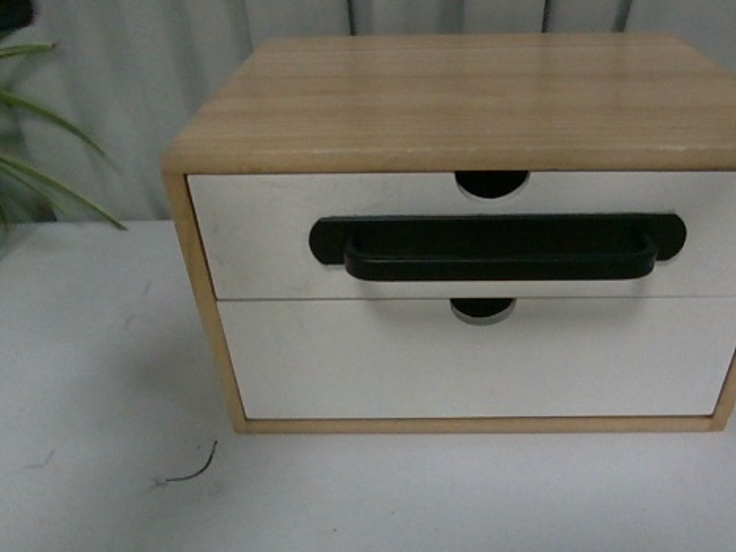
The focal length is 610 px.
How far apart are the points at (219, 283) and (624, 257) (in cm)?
22.8
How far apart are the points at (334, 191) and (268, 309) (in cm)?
9.2
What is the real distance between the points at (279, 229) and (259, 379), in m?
0.124
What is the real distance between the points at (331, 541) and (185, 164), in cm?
23.2
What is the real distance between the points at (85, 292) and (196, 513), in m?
0.312
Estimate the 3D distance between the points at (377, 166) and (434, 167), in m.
0.030
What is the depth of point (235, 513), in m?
0.392
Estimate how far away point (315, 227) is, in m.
0.333
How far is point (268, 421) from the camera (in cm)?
42.1
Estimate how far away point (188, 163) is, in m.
0.324
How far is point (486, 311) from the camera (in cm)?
36.9
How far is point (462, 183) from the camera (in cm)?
32.0
